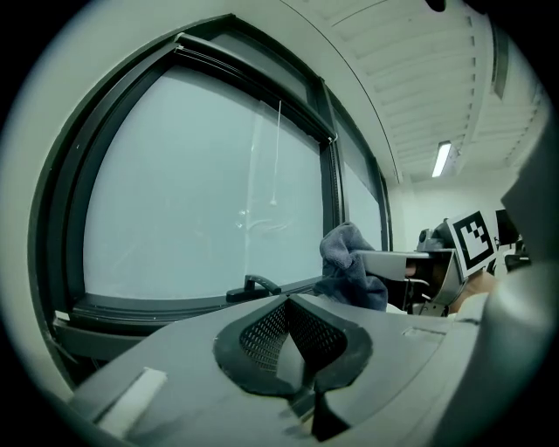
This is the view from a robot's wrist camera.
From the camera's viewpoint, the farther of the cloth near (348,272) and the point at (272,265) is the point at (272,265).
A string stretched from the point at (246,185) to the cloth near (348,272) would measure 33.6 centimetres.
The estimated depth of the point at (393,184) from the camera is 226.2 centimetres.
Measured point to point, the point at (393,184) and the point at (272,265) are 322.1 centimetres apart.
The camera is separated from the point at (246,185) by 36.8 centimetres.
Seen from the camera, the point at (270,264) lies at a depth of 39.5 centimetres.
Along the camera's viewing axis, the point at (203,178) is 29.2 centimetres out.
